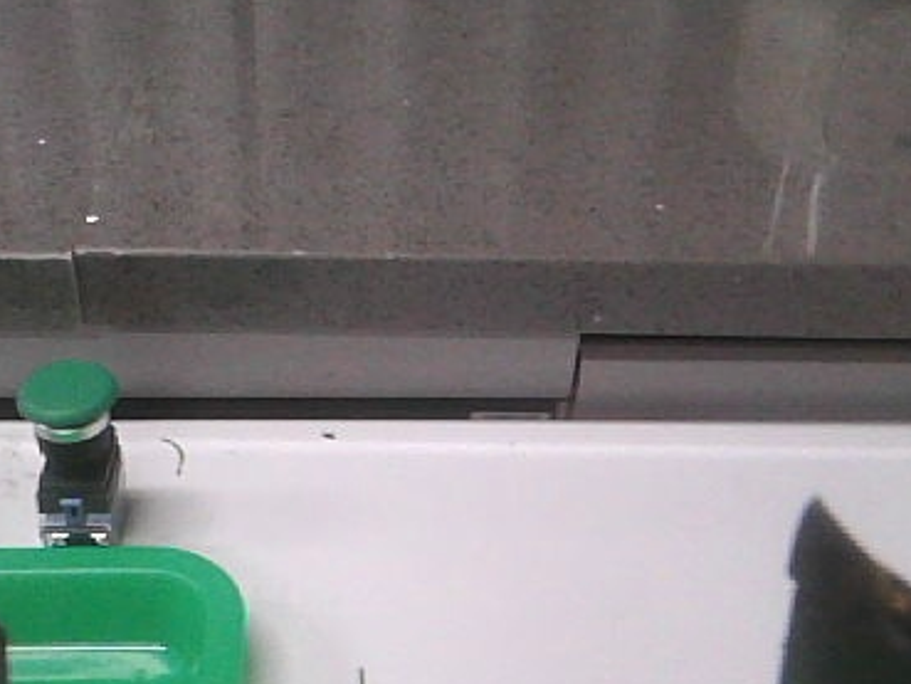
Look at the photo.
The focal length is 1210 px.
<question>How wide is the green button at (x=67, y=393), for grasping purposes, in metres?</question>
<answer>0.037 metres</answer>
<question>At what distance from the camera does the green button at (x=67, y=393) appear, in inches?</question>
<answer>18.5 inches</answer>
